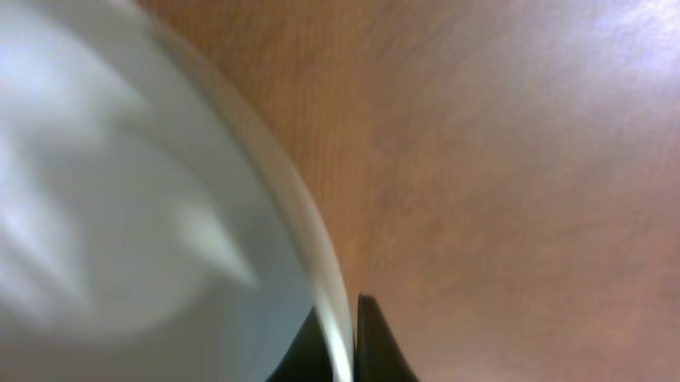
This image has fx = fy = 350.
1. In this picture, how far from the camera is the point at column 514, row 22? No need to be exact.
9 cm
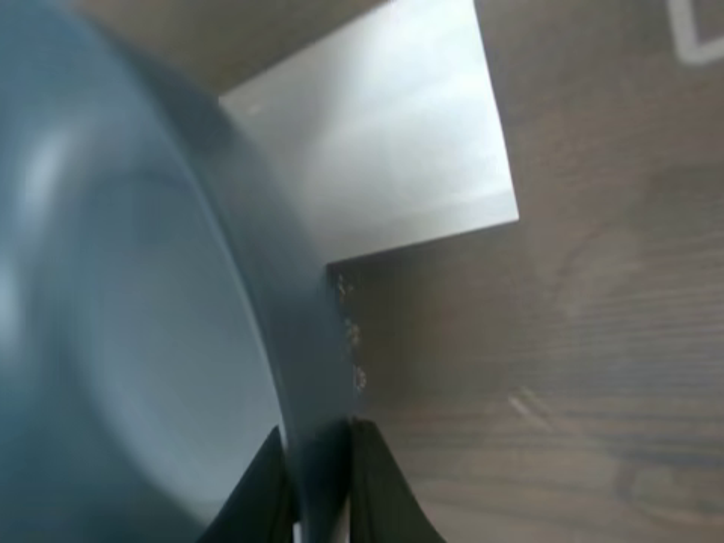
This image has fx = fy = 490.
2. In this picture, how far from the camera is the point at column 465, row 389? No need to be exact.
15 cm
